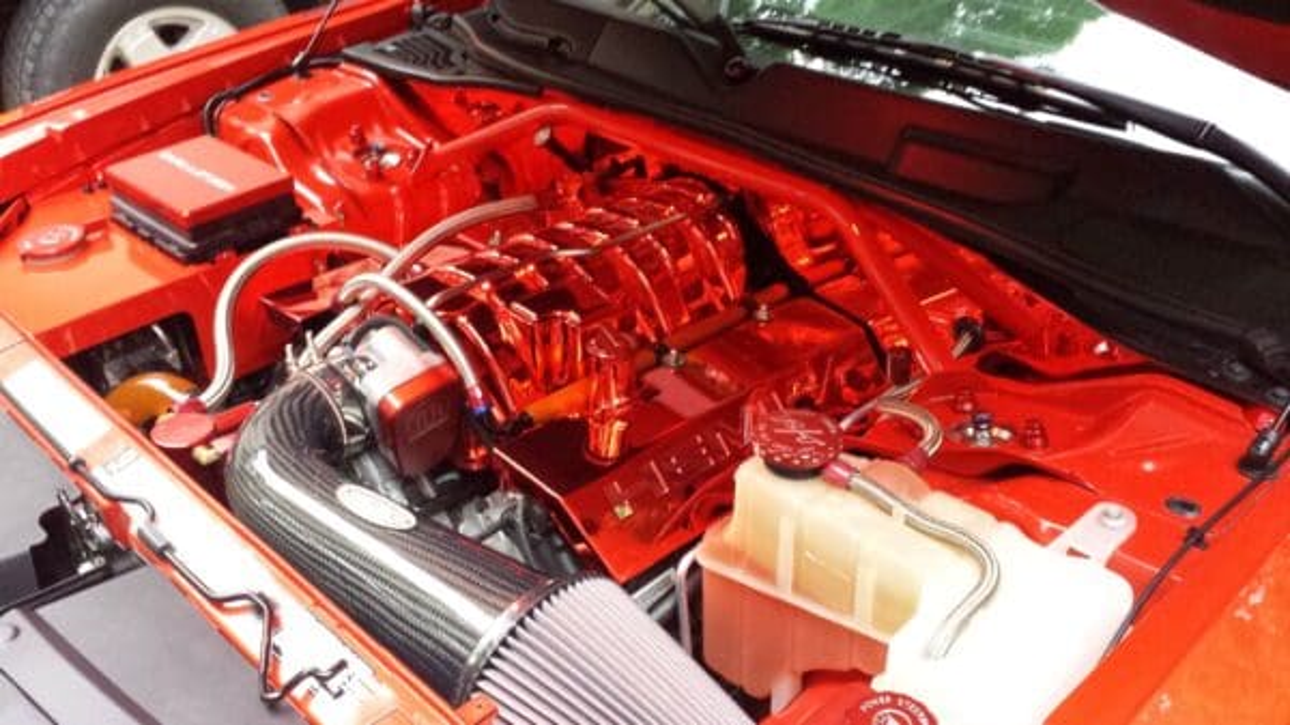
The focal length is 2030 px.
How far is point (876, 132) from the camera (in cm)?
236.7
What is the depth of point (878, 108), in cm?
237.0
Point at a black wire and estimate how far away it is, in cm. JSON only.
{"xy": [1190, 545], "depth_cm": 202.8}
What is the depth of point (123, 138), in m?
2.90
